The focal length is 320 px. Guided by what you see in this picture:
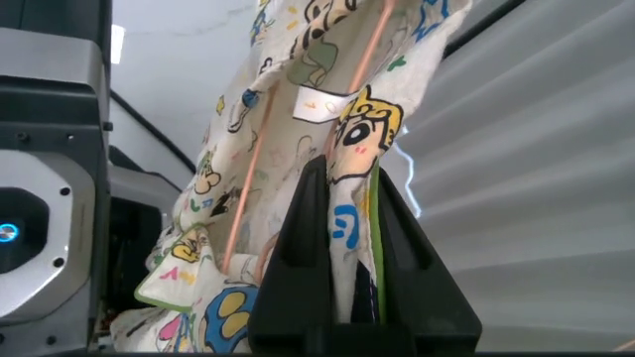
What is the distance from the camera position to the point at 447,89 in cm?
140.7

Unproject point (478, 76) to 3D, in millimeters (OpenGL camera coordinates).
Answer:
(657, 400, -1274)

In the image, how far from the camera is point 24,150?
296 millimetres

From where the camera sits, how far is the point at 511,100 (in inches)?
45.48

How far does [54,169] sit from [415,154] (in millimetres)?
1492

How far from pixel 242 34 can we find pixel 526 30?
107.3 cm

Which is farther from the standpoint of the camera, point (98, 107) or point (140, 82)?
point (140, 82)

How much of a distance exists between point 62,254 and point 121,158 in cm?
60.9

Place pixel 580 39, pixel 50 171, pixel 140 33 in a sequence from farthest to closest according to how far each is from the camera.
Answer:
1. pixel 140 33
2. pixel 580 39
3. pixel 50 171

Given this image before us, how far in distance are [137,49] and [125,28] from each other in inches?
3.32

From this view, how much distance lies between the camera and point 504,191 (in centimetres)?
115.4

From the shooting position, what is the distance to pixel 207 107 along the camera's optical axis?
1.165 metres

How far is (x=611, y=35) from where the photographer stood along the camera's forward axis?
2.965 feet

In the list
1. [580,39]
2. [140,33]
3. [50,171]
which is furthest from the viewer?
[140,33]

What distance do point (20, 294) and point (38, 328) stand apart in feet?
0.118

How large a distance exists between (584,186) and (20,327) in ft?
4.086

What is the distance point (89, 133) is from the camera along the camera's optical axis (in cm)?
32.1

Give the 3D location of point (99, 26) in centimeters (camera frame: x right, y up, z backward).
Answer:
(-22.9, 16.0, -33.8)

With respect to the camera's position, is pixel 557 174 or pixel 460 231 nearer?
pixel 557 174

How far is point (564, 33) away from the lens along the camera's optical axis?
1006 mm

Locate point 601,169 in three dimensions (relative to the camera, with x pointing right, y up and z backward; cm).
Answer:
(82.2, 2.1, -90.2)

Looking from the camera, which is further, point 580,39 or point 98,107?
point 580,39

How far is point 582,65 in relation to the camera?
0.963 metres
